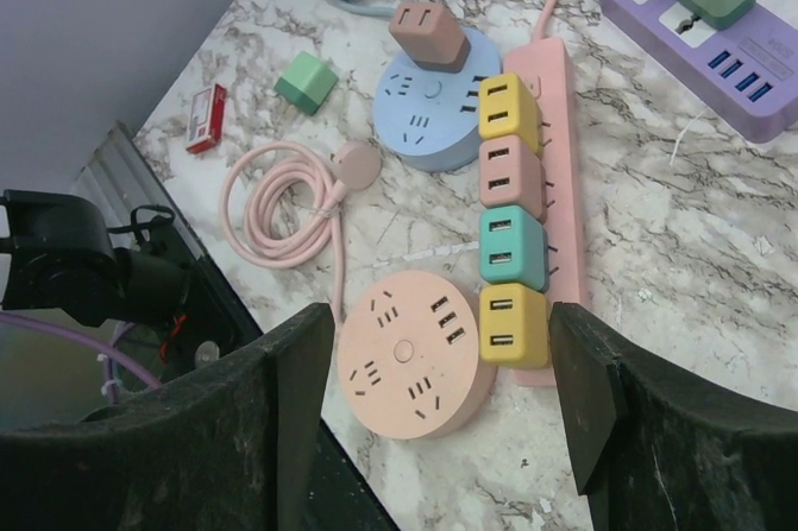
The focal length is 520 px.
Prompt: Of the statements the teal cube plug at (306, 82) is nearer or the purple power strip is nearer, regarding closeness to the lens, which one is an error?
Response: the teal cube plug is nearer

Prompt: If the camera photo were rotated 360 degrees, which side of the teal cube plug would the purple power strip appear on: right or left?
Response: right

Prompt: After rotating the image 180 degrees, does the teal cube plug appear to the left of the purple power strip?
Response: no

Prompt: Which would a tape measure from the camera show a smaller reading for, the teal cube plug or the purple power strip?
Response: the purple power strip

